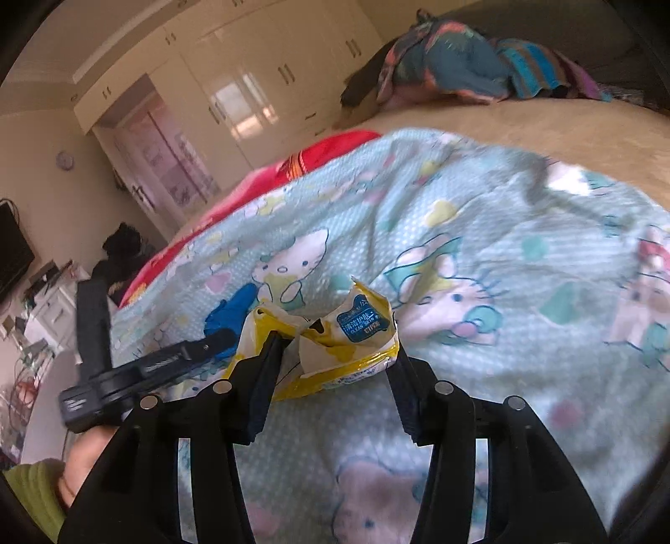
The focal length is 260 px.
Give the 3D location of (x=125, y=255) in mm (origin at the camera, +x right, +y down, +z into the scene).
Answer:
(-1722, -154, 1617)

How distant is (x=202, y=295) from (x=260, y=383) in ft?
0.828

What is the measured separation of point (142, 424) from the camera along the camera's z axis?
0.050 meters

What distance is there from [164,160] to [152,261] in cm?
286.9

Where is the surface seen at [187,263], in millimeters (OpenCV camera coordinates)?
(-301, -24, 472)

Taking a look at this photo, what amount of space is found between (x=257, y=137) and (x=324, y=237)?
2.525 meters

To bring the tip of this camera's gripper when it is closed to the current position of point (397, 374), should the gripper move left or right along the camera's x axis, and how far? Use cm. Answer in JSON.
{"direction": "right", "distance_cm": 2.2}

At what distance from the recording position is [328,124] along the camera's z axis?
7.847 feet

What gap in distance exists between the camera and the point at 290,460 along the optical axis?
120 millimetres

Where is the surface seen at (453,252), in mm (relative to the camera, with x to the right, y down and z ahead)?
(92, -17, 183)

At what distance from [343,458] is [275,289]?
192mm

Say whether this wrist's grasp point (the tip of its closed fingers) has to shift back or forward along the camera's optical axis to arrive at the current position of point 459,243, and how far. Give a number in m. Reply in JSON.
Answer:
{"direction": "forward", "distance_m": 0.054}

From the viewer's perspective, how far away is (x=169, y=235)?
2.434 m

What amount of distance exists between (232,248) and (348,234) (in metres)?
0.221

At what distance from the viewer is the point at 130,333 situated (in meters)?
0.367

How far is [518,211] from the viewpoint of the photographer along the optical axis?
0.557ft

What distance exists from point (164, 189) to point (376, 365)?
12.430ft

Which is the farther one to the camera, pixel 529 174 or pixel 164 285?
pixel 164 285

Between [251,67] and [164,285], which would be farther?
[251,67]

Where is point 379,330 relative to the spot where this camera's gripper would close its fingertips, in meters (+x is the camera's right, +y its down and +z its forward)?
(0.016, -0.015, -0.035)

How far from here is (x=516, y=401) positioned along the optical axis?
0.199ft

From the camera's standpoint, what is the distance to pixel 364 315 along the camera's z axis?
3.96 inches

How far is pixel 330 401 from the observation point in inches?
5.38

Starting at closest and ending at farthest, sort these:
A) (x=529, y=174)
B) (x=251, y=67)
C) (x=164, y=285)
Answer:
(x=529, y=174) → (x=164, y=285) → (x=251, y=67)

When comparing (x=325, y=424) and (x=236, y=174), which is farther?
(x=236, y=174)

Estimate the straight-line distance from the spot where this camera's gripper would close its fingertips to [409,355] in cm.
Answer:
4.2

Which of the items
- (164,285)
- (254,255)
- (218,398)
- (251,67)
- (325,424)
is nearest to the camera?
(218,398)
